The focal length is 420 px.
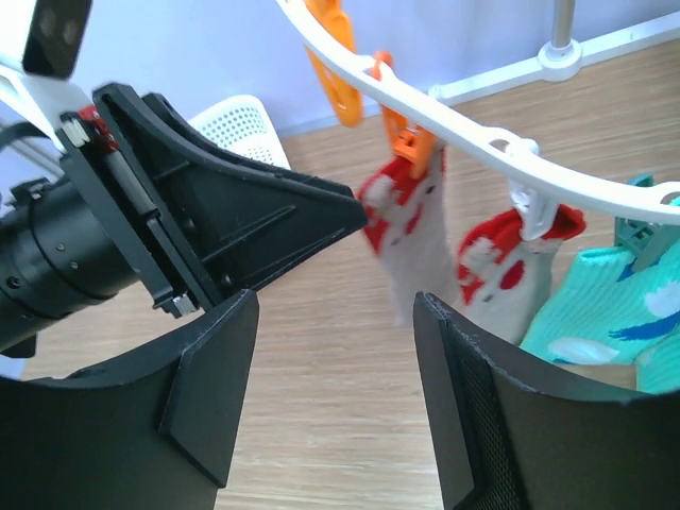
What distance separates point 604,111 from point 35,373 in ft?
3.23

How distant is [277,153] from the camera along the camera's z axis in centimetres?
61.5

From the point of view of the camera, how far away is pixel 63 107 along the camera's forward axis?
17.2cm

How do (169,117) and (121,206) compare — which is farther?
(169,117)

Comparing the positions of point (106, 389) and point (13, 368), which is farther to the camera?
point (13, 368)

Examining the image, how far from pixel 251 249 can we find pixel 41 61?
0.11 metres

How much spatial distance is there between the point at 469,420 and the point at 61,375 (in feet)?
2.63

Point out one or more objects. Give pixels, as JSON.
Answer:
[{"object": "teal sock", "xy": [605, 309]}]

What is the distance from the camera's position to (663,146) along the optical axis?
49.6 cm

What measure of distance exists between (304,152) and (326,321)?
31.4 cm

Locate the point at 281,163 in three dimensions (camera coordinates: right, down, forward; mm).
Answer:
(-88, -133, 606)

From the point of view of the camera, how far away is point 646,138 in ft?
1.67

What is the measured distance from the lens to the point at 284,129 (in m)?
0.78

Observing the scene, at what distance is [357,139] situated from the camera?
0.69 meters

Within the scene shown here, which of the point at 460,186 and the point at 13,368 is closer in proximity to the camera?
the point at 460,186

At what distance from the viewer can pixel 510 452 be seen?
7.0 cm

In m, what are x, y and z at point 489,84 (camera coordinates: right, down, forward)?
(0.220, -0.253, 0.615)

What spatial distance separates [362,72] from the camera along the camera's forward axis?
0.17 meters
